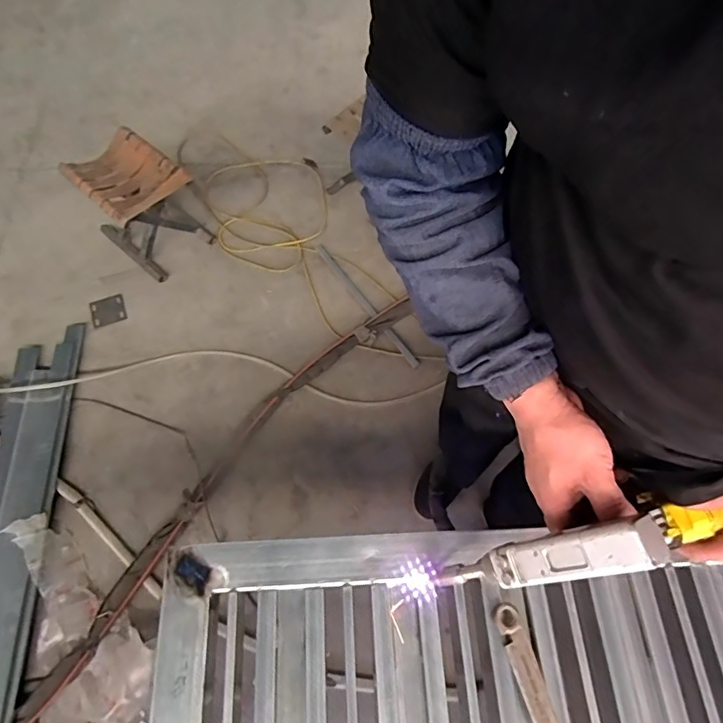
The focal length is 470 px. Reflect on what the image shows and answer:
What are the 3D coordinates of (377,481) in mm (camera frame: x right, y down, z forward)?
(46, 333, 1314)

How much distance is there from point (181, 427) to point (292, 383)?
0.34 metres

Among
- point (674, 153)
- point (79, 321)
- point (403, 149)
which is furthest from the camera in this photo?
point (79, 321)

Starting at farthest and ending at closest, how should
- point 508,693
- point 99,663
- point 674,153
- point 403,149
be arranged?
point 99,663 → point 508,693 → point 403,149 → point 674,153

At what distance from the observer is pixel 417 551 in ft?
1.72

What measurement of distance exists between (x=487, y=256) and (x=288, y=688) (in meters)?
0.46

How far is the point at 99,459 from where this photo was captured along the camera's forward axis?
132.2 cm

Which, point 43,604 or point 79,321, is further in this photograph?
point 79,321

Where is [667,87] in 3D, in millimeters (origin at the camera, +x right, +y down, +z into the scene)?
(110, -98, 170)

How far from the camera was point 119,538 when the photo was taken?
1.23m

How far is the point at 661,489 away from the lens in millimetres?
399

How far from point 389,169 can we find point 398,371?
3.635ft

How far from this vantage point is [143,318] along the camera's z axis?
4.947 ft

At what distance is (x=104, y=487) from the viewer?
1.29m

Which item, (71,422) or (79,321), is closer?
(71,422)

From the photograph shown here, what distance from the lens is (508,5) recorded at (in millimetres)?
187

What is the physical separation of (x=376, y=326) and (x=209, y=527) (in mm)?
747

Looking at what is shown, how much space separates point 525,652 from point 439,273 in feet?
1.30

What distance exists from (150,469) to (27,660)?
503 millimetres

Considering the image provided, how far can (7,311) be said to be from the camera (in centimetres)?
149.2

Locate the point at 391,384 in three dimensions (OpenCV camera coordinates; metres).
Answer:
(0.090, 0.071, 1.437)

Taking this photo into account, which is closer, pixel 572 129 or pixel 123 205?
pixel 572 129

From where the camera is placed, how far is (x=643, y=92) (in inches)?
6.94
